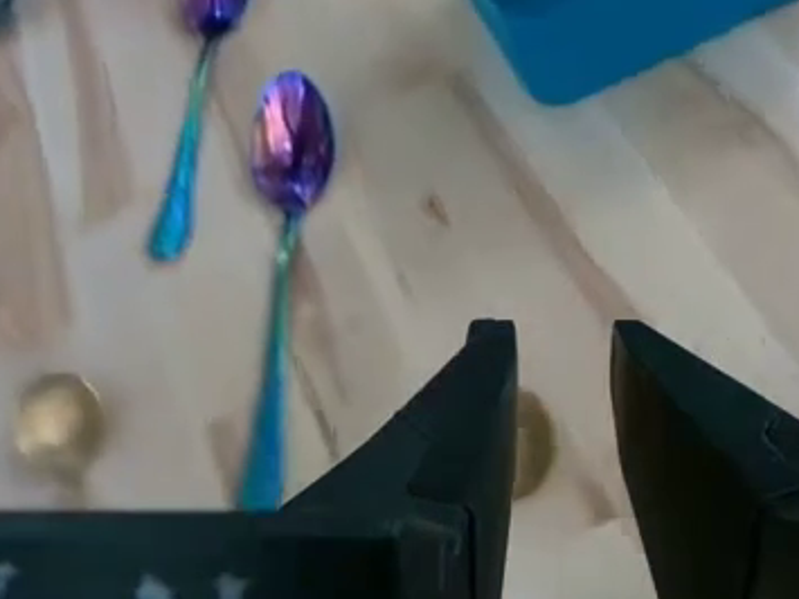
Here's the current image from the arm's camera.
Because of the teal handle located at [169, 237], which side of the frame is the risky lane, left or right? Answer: Left
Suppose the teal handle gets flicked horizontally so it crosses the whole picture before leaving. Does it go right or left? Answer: Right
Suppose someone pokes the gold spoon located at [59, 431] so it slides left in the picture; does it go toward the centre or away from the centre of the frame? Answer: Away from the centre
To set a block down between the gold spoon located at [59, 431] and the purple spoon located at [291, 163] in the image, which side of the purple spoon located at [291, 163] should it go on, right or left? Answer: Left
